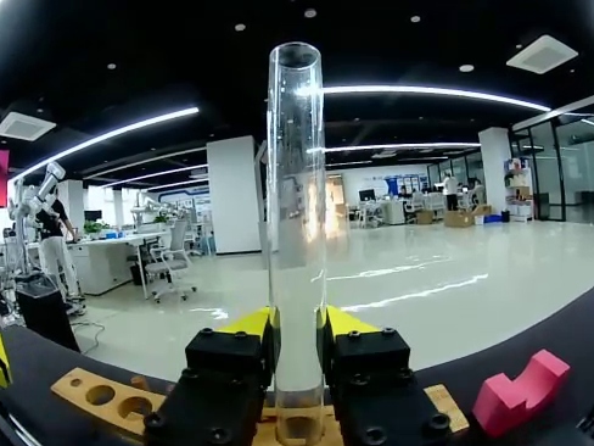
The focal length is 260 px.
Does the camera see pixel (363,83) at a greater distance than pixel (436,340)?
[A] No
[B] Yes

B

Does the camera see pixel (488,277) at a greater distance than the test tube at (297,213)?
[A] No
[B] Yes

B

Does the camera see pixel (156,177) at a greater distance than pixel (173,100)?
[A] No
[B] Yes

B

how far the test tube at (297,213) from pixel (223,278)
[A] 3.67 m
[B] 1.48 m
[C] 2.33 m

A

